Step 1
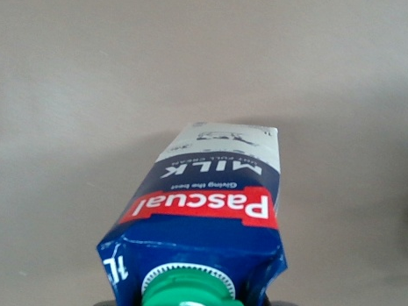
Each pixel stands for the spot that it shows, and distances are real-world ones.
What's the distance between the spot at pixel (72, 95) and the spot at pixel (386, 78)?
roughly 0.331m
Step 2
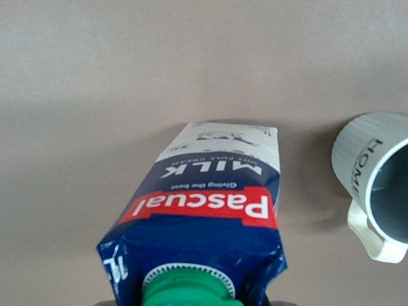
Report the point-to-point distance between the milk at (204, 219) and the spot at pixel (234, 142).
roughly 0.094m
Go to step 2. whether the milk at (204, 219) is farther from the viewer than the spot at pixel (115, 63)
no
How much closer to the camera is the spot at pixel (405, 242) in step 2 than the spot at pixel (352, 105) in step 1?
0.135m
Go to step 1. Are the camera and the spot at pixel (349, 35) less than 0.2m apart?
no
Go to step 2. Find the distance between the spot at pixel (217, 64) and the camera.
roughly 0.293m
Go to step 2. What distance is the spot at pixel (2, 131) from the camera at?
roughly 0.326m
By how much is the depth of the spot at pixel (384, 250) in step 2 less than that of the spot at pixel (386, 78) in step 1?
0.117m
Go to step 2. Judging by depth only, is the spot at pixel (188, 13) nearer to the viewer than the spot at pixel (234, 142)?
no
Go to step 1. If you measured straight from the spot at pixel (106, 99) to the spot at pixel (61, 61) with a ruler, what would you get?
roughly 0.058m
